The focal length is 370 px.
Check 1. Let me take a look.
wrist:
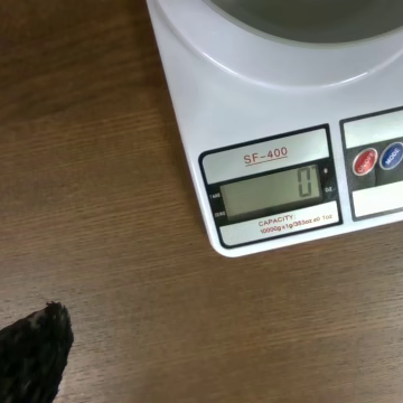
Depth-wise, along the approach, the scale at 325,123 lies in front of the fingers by eleven centimetres.
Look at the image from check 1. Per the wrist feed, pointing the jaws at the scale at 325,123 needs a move up.
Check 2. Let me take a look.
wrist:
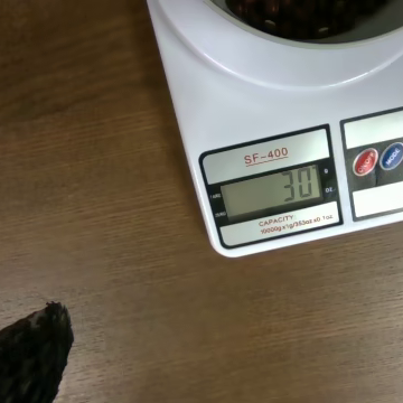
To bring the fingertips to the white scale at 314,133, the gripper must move three centimetres to the right, two centimetres up and eleven centimetres forward.
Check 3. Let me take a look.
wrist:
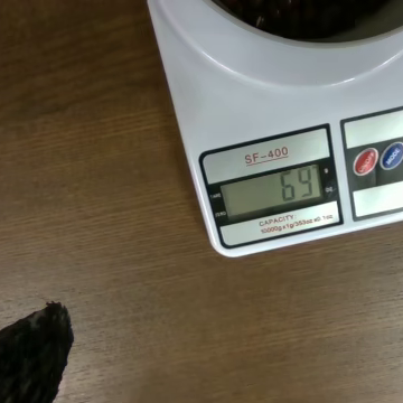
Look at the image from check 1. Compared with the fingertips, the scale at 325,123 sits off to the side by four centimetres to the right.
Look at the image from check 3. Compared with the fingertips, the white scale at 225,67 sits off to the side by one centimetre to the left.
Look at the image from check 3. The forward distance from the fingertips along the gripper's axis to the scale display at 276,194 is eleven centimetres.
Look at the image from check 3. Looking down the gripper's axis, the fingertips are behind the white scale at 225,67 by eleven centimetres.
